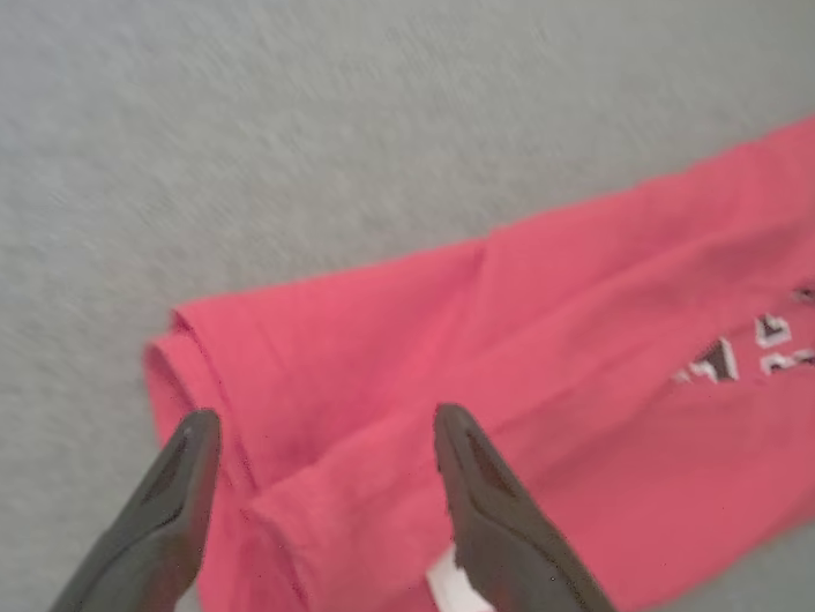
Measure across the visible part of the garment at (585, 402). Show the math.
Actual size ~ 13.4 cm
Edge pixels: (527, 218), (651, 606)
Size in pixels = sqrt((651 - 527)**2 + (606 - 218)**2) = 407 px
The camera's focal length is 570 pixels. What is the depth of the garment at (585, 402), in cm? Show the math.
Distance from the camera = focal length * actual size / size in pixels = 570 * 13.4 / 407 = 18.8 cm
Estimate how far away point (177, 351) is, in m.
0.146
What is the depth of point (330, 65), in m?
0.202
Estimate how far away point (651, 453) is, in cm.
19.5
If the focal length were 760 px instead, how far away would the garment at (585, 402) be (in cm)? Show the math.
Distance from the camera = focal length * actual size / size in pixels = 760 * 13.4 / 407 = 25.0 cm
